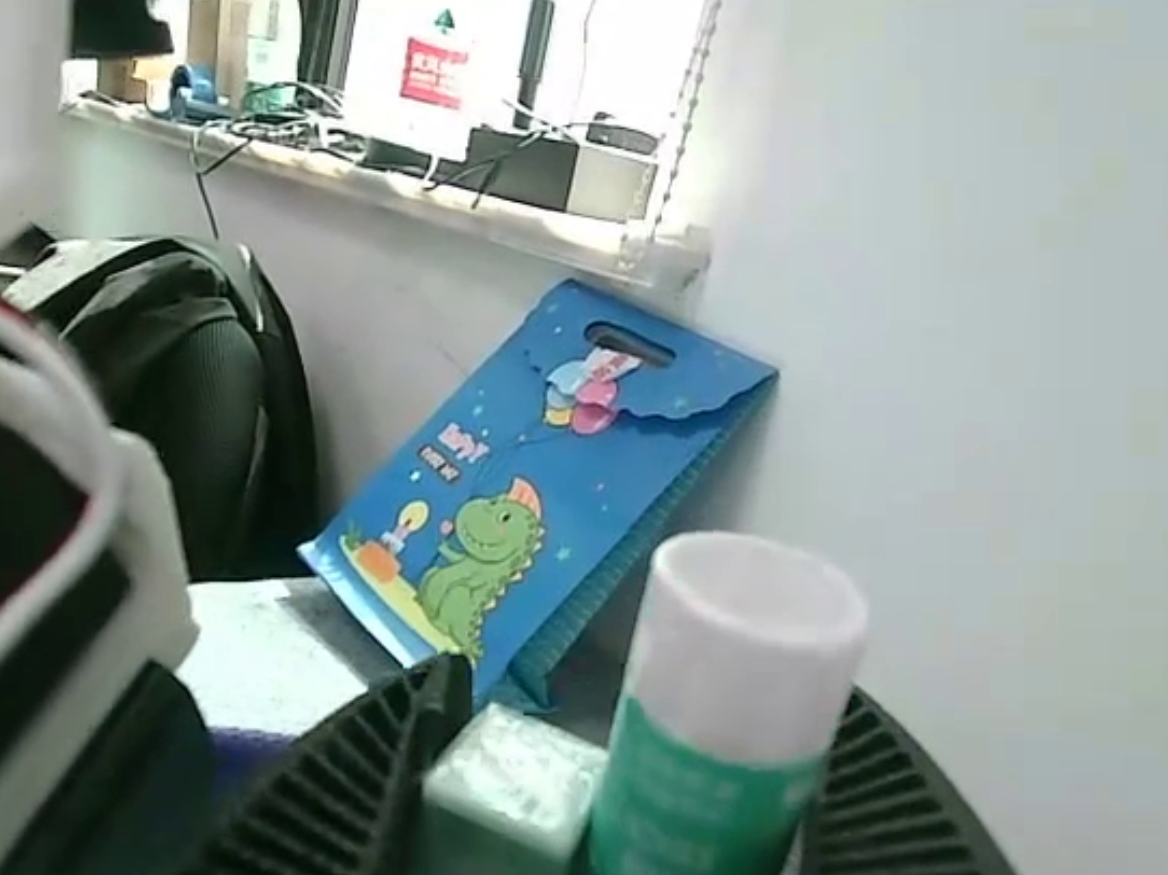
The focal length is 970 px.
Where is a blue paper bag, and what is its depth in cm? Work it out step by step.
Pixel: (541, 494)
Edges: (401, 660), (649, 312)
Span in pixels = √((649 − 401)² + (660 − 312)²) = 427 px
Physical span ≈ 26.6 cm
Distance = focal length × physical span ÷ span in pixels = 970 × 26.6 ÷ 427 = 60.4 cm
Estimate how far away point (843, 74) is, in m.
0.525
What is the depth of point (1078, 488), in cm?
43.0
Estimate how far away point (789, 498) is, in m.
0.545
